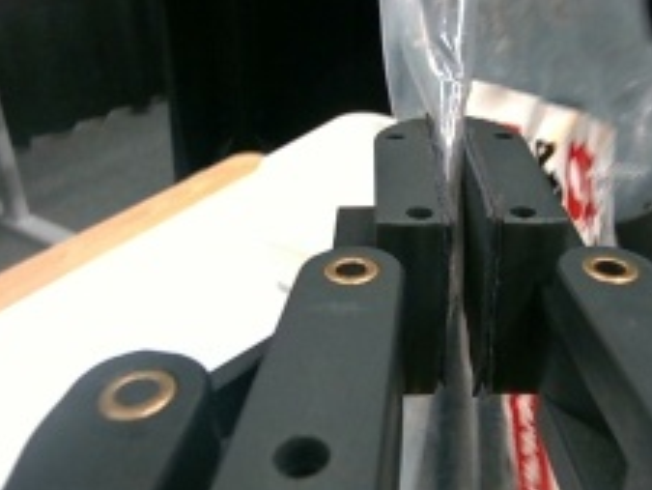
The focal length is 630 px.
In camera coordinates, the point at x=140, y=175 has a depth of 206.0cm.
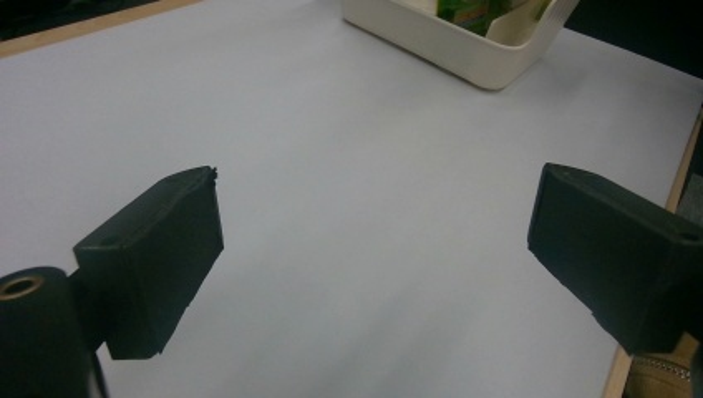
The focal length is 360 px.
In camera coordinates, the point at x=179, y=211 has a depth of 7.5cm.
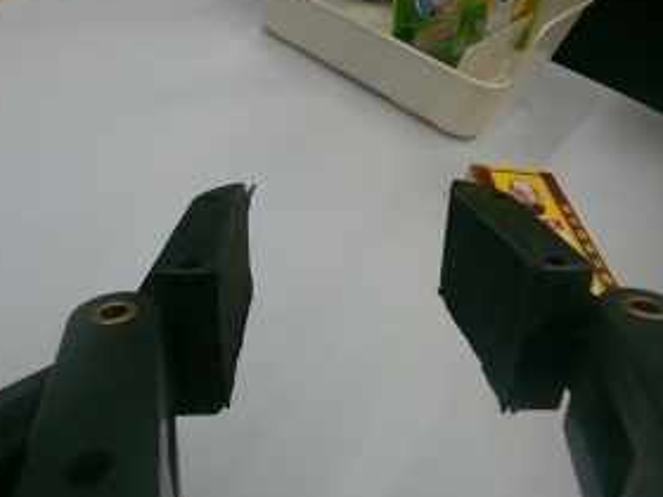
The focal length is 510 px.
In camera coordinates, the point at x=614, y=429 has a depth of 7.0cm.
